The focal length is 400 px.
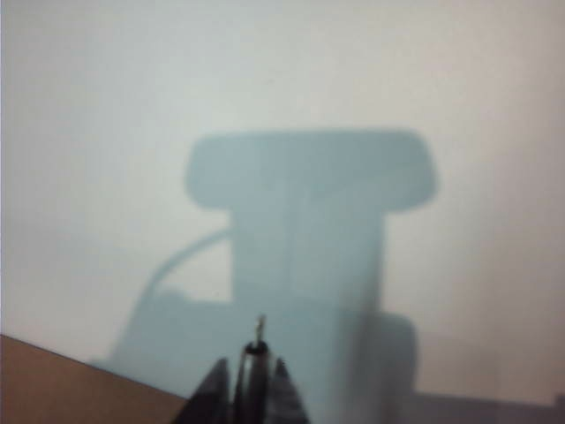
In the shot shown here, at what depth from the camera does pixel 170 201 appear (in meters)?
0.154

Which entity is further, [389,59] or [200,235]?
[200,235]

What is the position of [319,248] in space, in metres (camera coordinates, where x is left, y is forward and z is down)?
(-0.010, 0.143, 0.013)

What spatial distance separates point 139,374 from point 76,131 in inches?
4.21

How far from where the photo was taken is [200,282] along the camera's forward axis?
0.523ft

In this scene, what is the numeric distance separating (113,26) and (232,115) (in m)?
0.054

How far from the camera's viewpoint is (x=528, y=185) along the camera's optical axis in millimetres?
122

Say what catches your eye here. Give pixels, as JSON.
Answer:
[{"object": "charging cable", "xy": [257, 354]}]

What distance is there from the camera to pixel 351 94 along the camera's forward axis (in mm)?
129

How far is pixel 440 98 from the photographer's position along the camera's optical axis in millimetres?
122

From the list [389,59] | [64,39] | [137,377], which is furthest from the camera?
[137,377]

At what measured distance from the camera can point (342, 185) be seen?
13.6 centimetres

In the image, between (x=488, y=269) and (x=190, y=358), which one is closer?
(x=488, y=269)

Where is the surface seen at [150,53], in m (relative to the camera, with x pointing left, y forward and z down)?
(0.049, 0.143, -0.057)

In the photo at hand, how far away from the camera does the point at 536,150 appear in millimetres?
119

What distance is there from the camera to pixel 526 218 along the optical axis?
0.406 feet

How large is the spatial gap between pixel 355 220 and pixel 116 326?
0.378 feet

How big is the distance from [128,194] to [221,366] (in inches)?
3.65
